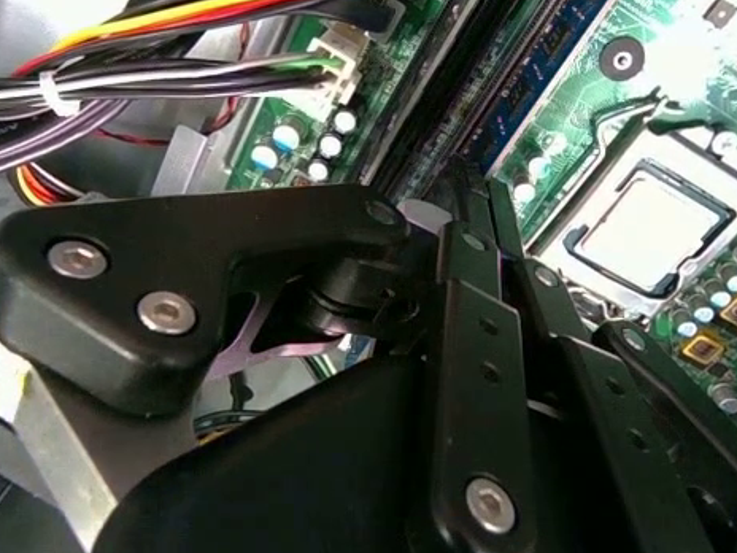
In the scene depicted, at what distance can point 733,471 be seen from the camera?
98mm

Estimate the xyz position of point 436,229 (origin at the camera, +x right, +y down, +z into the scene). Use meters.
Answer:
(0.014, -0.010, 0.132)

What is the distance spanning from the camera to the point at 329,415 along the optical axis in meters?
0.078

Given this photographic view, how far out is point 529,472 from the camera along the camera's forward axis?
7.2cm

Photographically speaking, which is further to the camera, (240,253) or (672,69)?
(672,69)

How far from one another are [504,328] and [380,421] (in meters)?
0.028

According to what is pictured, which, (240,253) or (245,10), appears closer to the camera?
(240,253)

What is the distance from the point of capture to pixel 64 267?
0.076m

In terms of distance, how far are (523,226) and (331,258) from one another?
103 mm

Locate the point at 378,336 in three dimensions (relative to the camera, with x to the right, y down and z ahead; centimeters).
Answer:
(0.2, 1.1, 11.6)

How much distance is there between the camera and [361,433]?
3.05 inches

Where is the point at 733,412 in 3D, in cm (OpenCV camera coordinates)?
(12.9, 4.8, 21.5)

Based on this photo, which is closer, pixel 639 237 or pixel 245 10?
pixel 245 10

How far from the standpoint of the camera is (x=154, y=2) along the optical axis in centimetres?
12.2

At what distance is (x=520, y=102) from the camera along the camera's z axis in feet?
0.557

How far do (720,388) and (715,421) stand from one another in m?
0.130

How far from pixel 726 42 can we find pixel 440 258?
0.107 metres

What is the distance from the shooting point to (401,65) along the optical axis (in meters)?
0.172

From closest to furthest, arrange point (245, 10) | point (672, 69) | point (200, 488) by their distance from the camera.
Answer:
point (200, 488) < point (245, 10) < point (672, 69)

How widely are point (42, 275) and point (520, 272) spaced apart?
0.086 m

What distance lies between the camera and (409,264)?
0.386 feet

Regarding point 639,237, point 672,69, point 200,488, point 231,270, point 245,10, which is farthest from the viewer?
point 639,237

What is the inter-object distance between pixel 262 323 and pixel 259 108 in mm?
98
